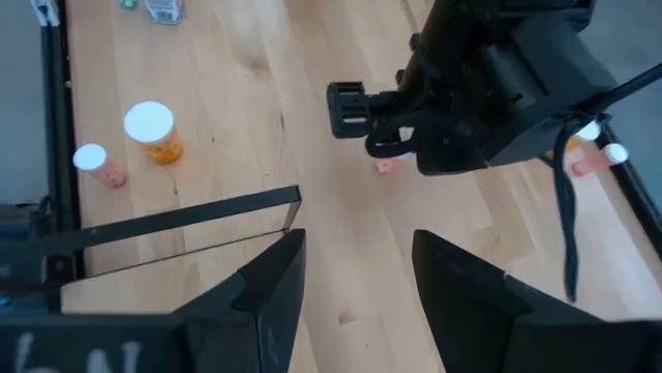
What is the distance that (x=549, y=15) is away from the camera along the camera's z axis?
18.9 cm

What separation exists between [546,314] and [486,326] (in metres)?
0.013

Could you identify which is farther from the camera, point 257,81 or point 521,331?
point 257,81

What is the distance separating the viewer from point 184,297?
0.307 m

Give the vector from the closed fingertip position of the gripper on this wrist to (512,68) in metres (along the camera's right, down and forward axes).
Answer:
(0.091, -0.084, 0.078)

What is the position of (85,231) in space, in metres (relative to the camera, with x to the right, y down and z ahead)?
(-0.137, 0.025, 0.185)

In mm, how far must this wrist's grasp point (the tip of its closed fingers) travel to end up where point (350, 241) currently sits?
297

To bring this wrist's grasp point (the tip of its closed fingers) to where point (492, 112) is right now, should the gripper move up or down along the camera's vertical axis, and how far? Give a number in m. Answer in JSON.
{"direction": "up", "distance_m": 0.062}

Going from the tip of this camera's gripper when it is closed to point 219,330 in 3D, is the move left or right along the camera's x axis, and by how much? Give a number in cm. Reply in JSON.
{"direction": "left", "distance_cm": 2.4}

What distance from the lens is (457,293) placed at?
76 mm

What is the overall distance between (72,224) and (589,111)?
446mm

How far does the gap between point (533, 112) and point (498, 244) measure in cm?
30.6

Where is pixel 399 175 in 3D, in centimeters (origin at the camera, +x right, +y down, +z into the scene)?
(8.9, -1.4, 44.4)

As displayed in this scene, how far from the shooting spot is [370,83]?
484 mm

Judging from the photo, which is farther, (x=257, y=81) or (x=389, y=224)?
(x=257, y=81)

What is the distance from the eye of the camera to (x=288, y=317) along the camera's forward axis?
0.078 meters

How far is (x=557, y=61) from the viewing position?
17.4cm

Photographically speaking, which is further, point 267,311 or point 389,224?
point 389,224

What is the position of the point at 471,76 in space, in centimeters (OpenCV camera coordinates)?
(8.7, -6.9, 21.0)

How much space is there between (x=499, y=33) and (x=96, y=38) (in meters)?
0.470

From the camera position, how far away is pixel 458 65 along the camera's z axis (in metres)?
0.224

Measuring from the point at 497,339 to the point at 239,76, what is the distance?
1.471 feet

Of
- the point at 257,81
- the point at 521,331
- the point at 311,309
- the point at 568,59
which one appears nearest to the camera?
the point at 521,331

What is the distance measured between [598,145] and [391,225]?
0.383 metres

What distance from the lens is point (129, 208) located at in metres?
0.367

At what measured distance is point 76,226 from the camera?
348 millimetres

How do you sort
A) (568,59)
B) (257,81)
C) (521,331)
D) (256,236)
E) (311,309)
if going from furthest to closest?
1. (257,81)
2. (311,309)
3. (256,236)
4. (568,59)
5. (521,331)
